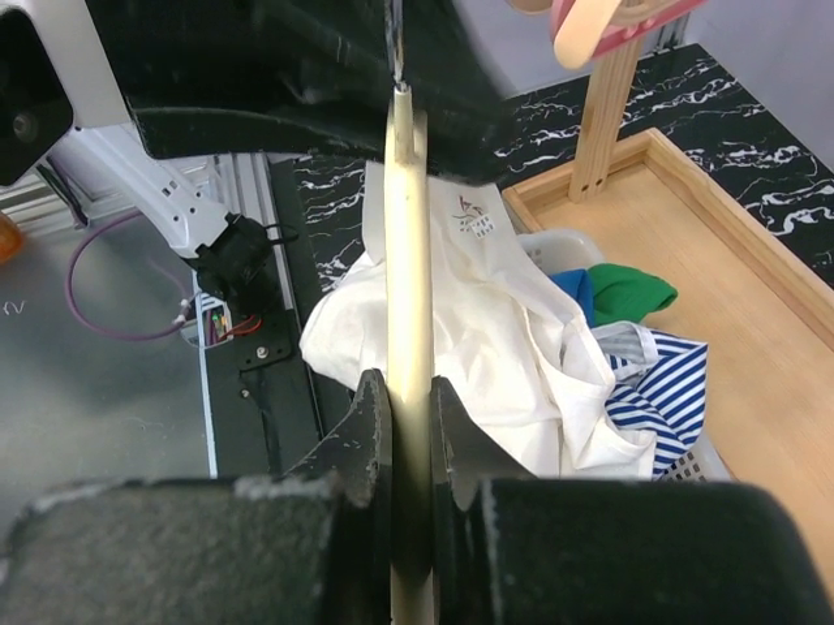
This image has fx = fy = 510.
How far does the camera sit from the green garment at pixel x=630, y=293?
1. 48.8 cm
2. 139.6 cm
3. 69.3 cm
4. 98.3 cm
1
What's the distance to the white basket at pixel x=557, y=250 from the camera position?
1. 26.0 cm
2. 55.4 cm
2
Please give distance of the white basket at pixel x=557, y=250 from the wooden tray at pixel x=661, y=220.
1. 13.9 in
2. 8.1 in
2
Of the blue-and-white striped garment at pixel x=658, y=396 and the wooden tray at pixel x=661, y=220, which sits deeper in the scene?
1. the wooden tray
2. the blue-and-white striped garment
1
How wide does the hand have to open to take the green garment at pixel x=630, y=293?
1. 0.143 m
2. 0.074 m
2
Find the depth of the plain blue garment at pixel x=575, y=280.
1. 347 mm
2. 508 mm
2
